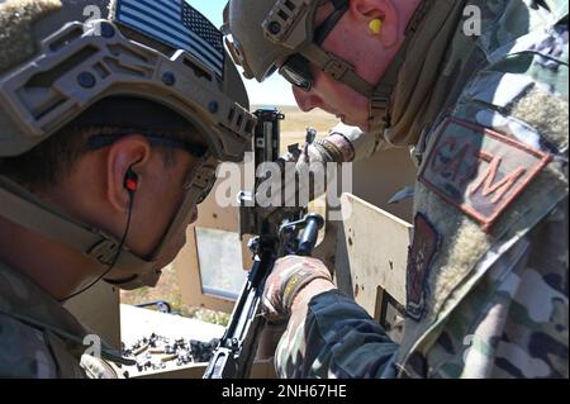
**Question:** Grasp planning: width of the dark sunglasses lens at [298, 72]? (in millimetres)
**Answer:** about 53 millimetres

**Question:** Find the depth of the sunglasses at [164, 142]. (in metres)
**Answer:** about 1.130 metres

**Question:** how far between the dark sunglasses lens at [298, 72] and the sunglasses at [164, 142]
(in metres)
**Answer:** about 0.269 metres

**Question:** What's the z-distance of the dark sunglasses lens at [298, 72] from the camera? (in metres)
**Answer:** about 1.312 metres

